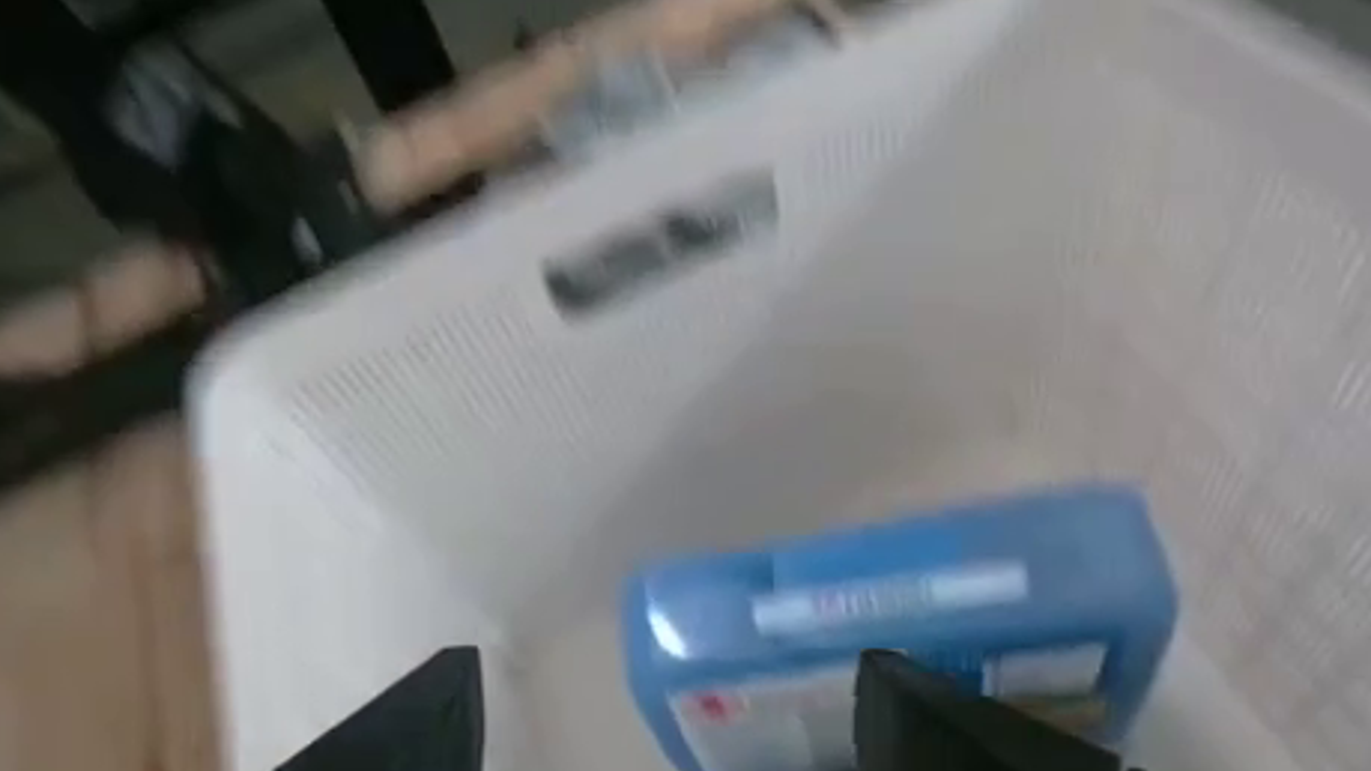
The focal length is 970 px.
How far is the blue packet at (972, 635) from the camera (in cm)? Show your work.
Actual span ≈ 15.1 cm
Edge pixels: (629, 689), (1175, 604)
Apparent span = √((1175 - 629)² + (689 - 604)²) = 553 px
Depth = focal length × actual span / apparent span = 970 × 15.1 / 553 = 26.5 cm
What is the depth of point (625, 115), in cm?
50.2
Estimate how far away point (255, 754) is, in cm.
21.9
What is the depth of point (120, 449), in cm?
62.6
